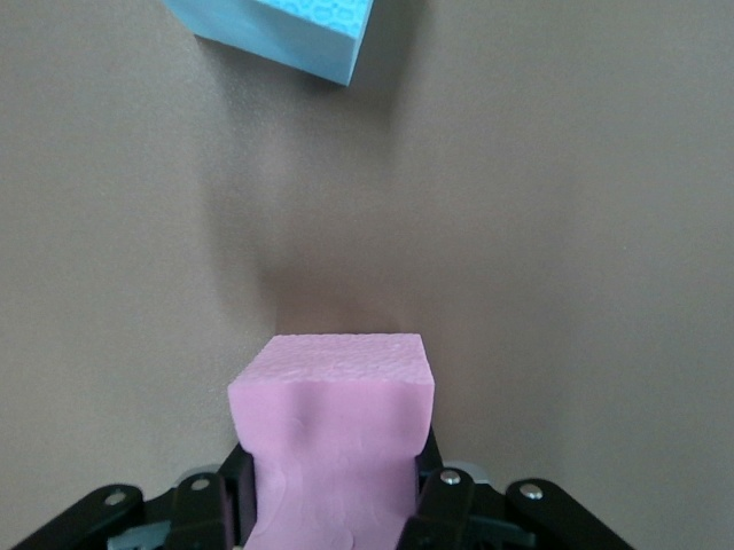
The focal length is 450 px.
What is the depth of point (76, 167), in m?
0.163
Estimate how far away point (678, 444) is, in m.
0.210
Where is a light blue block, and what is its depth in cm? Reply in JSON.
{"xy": [314, 37], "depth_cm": 11.5}
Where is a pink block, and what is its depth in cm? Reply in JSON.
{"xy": [329, 407], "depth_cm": 12.2}
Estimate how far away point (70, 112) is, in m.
0.159
